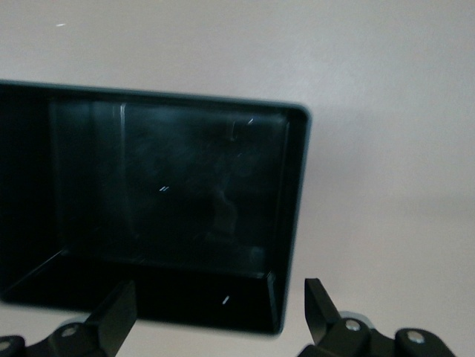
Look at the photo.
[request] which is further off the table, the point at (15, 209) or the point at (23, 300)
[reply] point at (23, 300)
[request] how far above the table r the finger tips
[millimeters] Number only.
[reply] 216
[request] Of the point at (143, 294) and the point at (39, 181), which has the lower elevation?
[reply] point at (39, 181)
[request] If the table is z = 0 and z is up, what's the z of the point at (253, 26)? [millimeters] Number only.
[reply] 0
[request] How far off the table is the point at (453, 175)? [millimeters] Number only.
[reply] 0
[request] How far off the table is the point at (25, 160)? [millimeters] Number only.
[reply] 35
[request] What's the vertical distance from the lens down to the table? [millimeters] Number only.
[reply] 361
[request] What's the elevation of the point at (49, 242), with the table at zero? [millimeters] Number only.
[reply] 16
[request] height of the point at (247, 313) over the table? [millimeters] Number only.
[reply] 74
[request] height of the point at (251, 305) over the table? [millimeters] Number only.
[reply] 61
